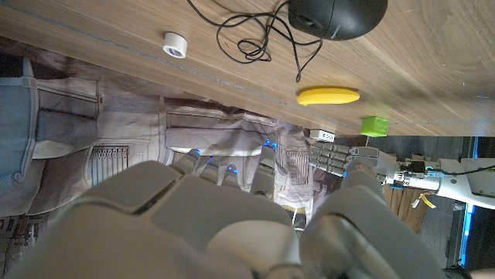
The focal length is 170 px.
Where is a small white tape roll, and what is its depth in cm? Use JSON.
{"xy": [176, 43], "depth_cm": 32.1}
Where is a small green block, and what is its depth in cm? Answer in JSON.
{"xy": [377, 125], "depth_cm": 59.2}
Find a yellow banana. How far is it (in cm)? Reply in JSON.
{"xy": [329, 95], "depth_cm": 42.2}
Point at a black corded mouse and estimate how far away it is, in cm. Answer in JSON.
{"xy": [336, 18], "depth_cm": 18.8}
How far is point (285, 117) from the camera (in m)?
0.863
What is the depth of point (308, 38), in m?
0.267
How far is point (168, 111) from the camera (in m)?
0.660
